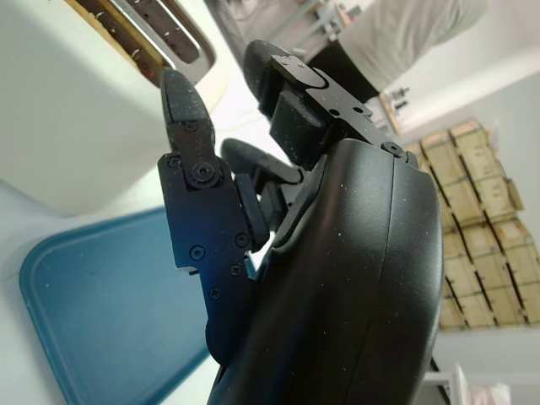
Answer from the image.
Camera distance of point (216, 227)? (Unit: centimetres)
About 7.4 centimetres

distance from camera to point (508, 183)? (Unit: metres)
About 2.021 metres

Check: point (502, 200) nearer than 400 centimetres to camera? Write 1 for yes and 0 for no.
1

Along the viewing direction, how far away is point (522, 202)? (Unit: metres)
About 1.999 metres

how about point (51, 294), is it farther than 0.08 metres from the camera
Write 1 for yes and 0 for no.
1

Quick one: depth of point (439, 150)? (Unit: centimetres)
About 229.8 centimetres

